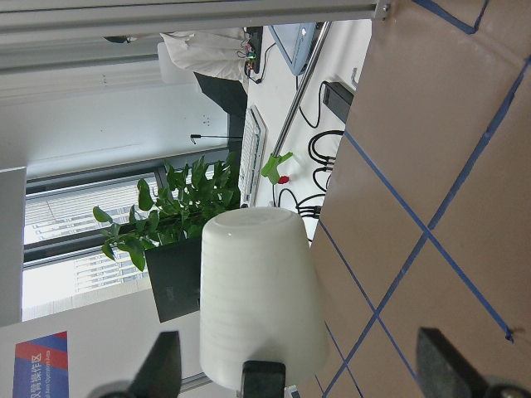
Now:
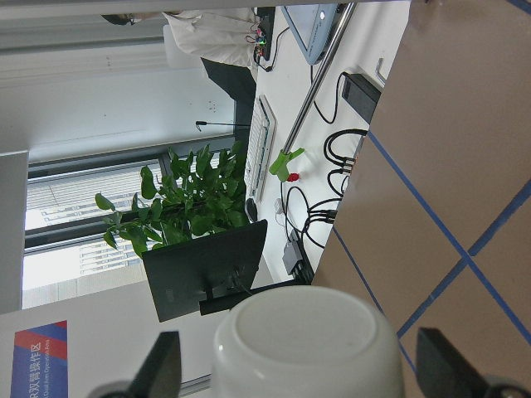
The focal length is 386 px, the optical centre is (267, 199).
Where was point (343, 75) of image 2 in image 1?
[323, 83]
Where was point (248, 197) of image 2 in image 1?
[242, 203]
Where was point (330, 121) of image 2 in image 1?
[314, 126]
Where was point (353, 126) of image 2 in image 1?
[333, 128]
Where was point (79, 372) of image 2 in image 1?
[80, 381]
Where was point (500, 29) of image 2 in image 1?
[439, 40]
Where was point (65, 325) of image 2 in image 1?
[66, 336]
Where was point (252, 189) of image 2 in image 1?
[246, 194]
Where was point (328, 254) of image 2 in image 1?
[316, 246]
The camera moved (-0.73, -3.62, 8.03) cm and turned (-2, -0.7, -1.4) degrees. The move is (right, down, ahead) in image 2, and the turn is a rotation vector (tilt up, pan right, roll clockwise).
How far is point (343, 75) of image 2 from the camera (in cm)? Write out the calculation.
In image 1: (323, 83)
Lens distortion: small
Corrected for the turn = (323, 83) rotated by (2, 0.7, 1.4) degrees = (332, 69)
Parallax in x = 332 - 343 = -11 px
Pixels from centre = 332 - 267 = 65 px
Depth = (focal length × move right - pixels from centre × move ahead) / parallax = (386 × (-0.73) - 65 × 8.03) / (-11) = (-281.78 - 521.95) / (-11) = -803.73 / (-11) = 73.1 cm
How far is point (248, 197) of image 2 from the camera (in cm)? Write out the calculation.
In image 1: (242, 203)
Lens distortion: small
Corrected for the turn = (242, 203) rotated by (2, 0.7, 1.4) degrees = (247, 189)
Parallax in y = 189 - 197 = -8 px, too small to triangulate
Estimated depth ≈ 159.9 cm
